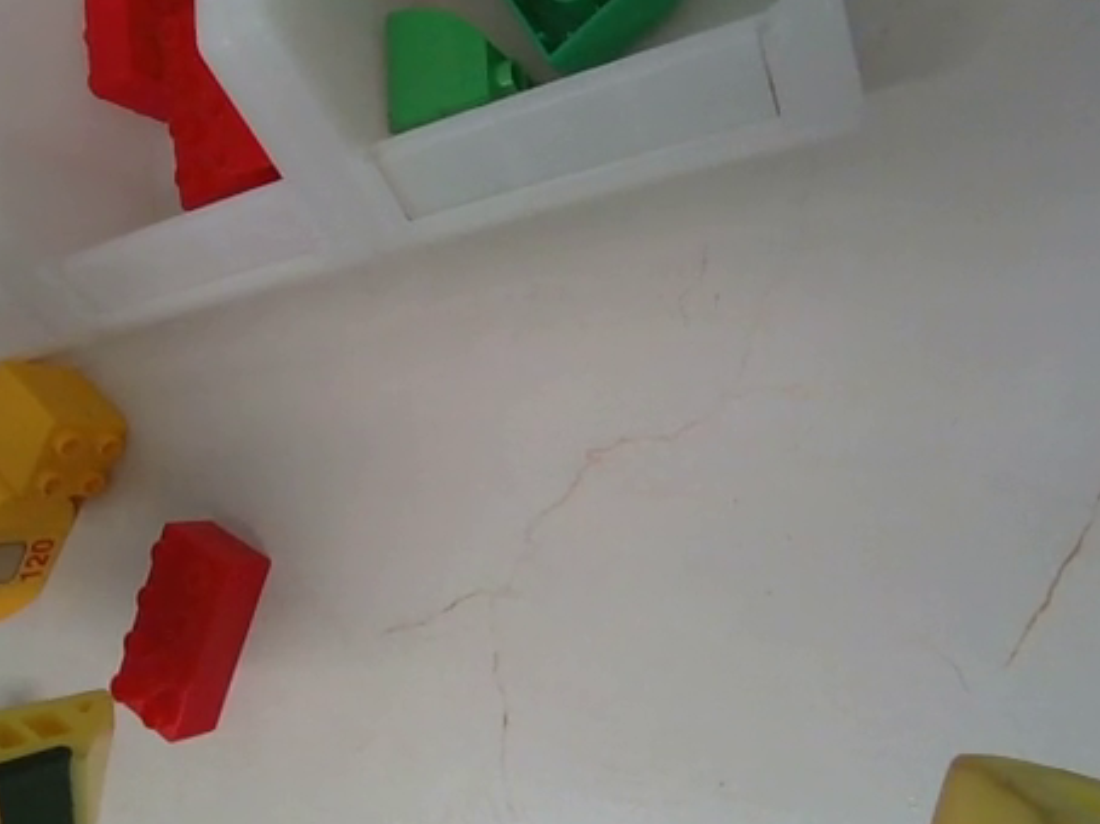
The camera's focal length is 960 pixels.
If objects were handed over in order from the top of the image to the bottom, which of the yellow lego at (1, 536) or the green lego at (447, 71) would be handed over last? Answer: the yellow lego
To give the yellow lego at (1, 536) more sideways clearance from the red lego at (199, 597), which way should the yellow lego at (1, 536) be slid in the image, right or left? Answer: left
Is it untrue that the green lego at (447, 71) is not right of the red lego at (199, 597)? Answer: yes
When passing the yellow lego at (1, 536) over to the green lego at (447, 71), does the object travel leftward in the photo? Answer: no
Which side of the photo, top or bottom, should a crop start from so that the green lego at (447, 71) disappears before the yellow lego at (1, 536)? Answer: top
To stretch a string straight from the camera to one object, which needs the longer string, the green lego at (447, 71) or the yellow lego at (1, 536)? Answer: the yellow lego
